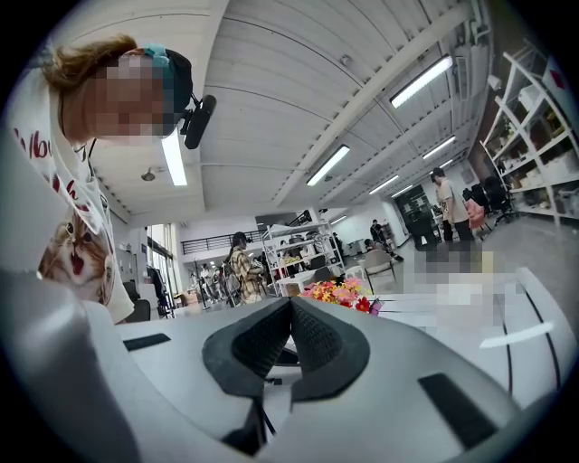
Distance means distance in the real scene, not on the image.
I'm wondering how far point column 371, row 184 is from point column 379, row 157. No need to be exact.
Around 1.6 m
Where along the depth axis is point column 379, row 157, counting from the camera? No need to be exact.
Around 3.1 m
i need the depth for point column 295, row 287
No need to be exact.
Around 2.7 m
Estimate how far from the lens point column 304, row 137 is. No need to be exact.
Around 2.1 m
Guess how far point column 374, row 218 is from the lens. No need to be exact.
Around 4.3 m
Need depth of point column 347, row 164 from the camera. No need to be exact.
Around 3.3 m
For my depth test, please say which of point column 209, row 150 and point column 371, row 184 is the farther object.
Point column 371, row 184
